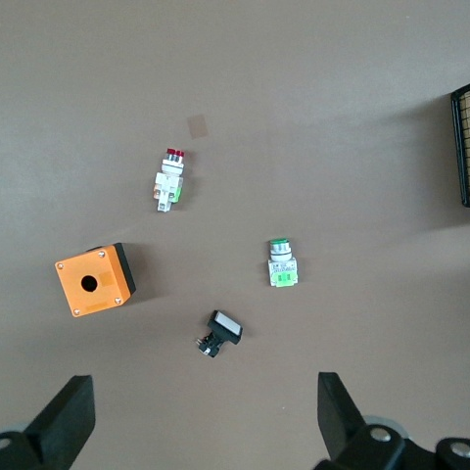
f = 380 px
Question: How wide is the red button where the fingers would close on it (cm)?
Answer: 3.4 centimetres

